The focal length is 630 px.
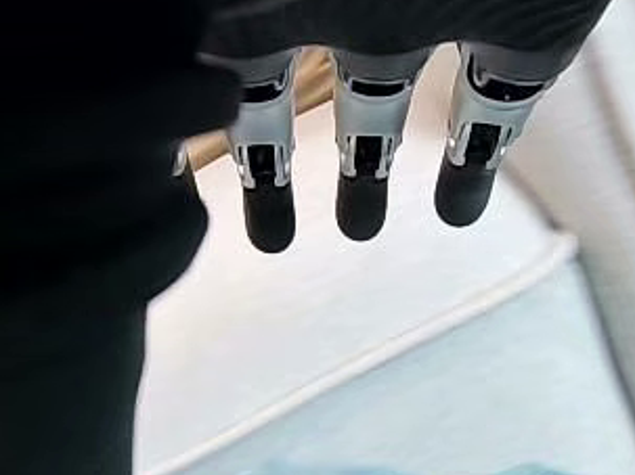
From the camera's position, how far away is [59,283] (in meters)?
0.06

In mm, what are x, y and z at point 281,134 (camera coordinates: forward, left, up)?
(128, 7, 20)

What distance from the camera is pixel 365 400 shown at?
0.27 meters

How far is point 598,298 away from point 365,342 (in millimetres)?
105

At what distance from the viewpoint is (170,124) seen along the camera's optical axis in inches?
2.41

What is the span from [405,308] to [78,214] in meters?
0.22

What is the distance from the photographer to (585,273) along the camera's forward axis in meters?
0.27

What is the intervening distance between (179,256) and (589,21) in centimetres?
6.3

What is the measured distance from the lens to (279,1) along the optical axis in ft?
0.22

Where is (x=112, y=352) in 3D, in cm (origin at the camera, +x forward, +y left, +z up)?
(6.2, 2.0, -1.1)

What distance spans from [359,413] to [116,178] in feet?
0.76

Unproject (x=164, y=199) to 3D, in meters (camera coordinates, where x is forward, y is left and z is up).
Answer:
(0.062, 0.015, 0.004)

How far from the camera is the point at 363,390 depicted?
0.27 m

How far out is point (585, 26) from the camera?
8.6cm

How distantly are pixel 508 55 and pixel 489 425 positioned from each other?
224 millimetres

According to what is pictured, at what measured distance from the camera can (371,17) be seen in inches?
2.98

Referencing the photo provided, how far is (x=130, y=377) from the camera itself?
0.07 m

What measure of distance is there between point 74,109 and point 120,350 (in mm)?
24
